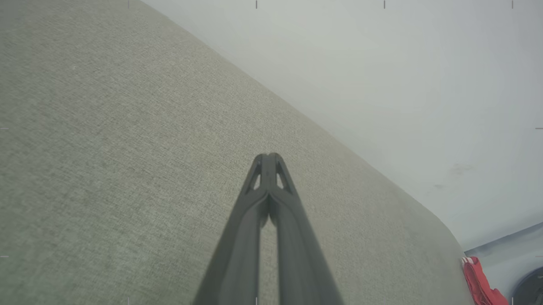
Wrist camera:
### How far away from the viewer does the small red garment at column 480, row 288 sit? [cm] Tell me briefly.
Maybe 41.1 cm.

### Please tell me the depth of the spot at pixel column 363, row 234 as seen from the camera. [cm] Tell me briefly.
30.8 cm.

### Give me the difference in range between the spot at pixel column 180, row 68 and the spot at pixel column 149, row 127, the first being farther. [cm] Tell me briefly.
By about 8.7 cm.

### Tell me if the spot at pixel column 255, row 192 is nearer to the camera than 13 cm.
Yes

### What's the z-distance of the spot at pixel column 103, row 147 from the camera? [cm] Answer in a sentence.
It's 17.7 cm away.

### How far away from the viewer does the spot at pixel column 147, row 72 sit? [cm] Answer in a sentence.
I'd estimate 25.6 cm.

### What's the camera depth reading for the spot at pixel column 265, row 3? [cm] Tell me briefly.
Around 52.8 cm.

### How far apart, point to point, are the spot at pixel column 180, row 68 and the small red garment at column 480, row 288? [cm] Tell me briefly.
Best guess: 67.3 cm.

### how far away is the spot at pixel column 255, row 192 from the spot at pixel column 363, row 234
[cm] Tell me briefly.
Somewhere around 28.1 cm.

